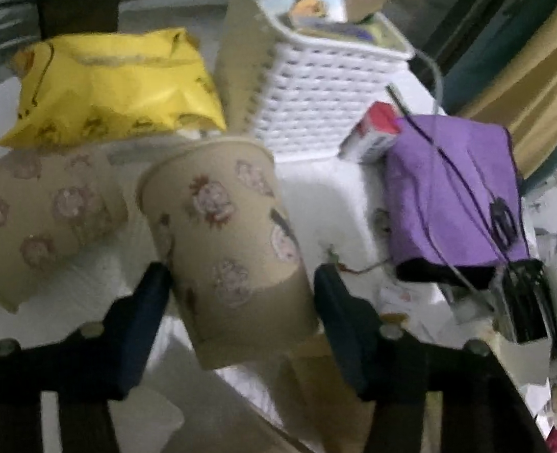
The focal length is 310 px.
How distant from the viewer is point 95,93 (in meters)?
0.13

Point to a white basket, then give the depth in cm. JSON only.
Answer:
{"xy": [323, 92], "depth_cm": 17.3}

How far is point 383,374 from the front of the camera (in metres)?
0.07

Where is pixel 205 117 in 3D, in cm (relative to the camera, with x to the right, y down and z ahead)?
(-4.2, -6.4, 17.2)

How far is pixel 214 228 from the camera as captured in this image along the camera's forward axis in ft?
0.35

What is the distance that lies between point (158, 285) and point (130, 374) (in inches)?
1.47

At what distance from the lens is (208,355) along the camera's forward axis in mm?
104

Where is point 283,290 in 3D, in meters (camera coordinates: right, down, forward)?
(0.002, 0.022, 0.107)

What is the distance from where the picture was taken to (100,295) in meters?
0.16

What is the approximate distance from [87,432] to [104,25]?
0.28 m

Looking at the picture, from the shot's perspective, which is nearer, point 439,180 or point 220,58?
point 220,58

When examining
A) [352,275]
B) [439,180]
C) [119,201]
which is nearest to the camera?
[119,201]

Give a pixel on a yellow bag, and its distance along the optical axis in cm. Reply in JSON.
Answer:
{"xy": [113, 87], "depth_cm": 13.8}

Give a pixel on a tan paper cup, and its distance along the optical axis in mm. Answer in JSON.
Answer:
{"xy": [230, 245], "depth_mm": 106}

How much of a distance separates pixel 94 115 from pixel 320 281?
13.8 cm

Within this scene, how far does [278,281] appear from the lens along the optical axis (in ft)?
0.35

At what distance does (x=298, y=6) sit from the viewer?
13.4cm

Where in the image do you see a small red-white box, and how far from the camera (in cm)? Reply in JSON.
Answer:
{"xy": [374, 133], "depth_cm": 22.2}

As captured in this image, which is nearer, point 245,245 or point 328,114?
point 245,245

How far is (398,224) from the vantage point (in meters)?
0.23

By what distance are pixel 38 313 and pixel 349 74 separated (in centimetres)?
23.0
